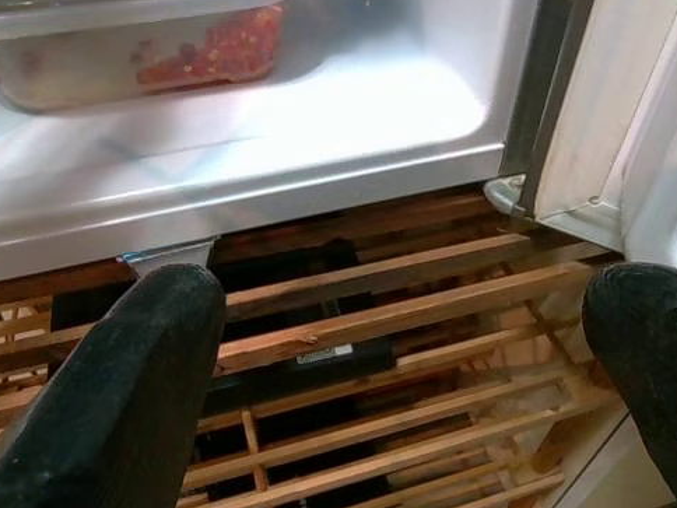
Query: Which one's further back, the spot at (432,102) or the spot at (154,372)? Answer in JSON.
Result: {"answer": "spot at (432,102)"}
Query: Which has the larger distance to the camera, the spot at (316,20) or the spot at (190,233)? Answer in JSON.
Result: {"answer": "spot at (316,20)"}
Query: Tell me if the spot at (276,258) is beyond 40 centimeters from the camera. Answer in JSON.
Result: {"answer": false}
Query: Between the spot at (344,177) and the spot at (190,233), how far is it? Answer in centimetres. Answer in JSON.
Result: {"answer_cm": 8.1}
Query: What is the depth value of the spot at (403,67)? Answer in centimetres. Answer in JSON.
Result: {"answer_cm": 33.8}
Query: Give me the range from the camera to the spot at (344,177). Answer in centimetres. Answer in JSON.
Result: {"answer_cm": 28.7}
